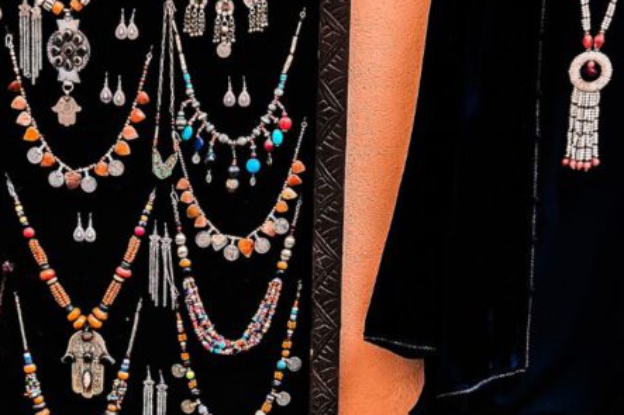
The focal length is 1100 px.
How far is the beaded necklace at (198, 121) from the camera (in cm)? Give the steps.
Edge pixels: (168, 5), (251, 185)
Physical size ~ 41.5 cm
Size in pixels = sqrt((251 - 168)**2 + (185 - 5)**2) = 198 px
Distance from the camera = focal length * physical size / size in pixels = 1100 * 41.5 / 198 = 230.6 cm
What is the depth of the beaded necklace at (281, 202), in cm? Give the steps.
Edge pixels: (178, 207), (305, 164)
Physical size ~ 28.3 cm
Size in pixels = sqrt((305 - 178)**2 + (207 - 164)**2) = 134 px
Distance from the camera = focal length * physical size / size in pixels = 1100 * 28.3 / 134 = 232.3 cm
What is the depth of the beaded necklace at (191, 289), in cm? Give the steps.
Edge pixels: (299, 200), (209, 353)
Physical size ~ 38.5 cm
Size in pixels = sqrt((299 - 209)**2 + (353 - 200)**2) = 178 px
Distance from the camera = focal length * physical size / size in pixels = 1100 * 38.5 / 178 = 237.9 cm
